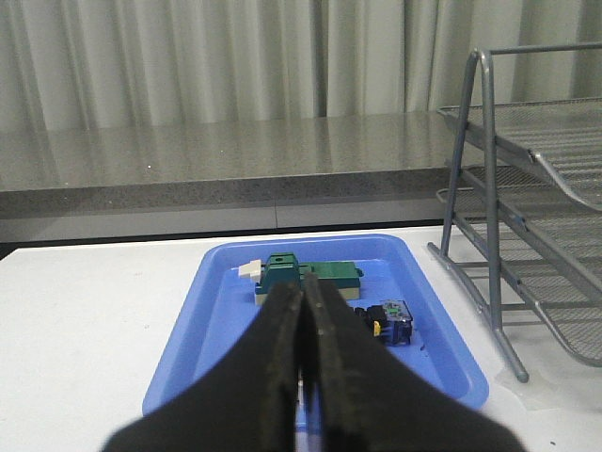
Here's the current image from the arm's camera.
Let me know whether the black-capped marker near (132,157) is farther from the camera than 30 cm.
I can't see the black-capped marker here.

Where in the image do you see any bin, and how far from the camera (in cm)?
(216,312), 52.8 cm

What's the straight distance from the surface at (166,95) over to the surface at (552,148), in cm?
102.4 cm

